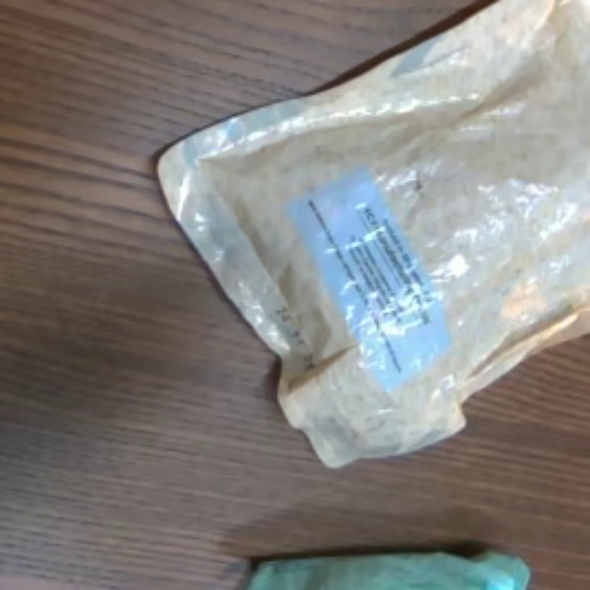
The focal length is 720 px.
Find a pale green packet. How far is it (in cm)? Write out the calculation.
Position in the image: (436, 586)
Edge pixels: (247, 586), (525, 586)
Span in pixels = 525 - 247 = 278 px
Actual span ~ 11.2 cm
Depth = focal length * actual span / span in pixels = 720 * 11.2 / 278 = 29.0 cm
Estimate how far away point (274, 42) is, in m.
0.275
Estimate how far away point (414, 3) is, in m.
0.287
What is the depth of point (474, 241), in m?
0.262
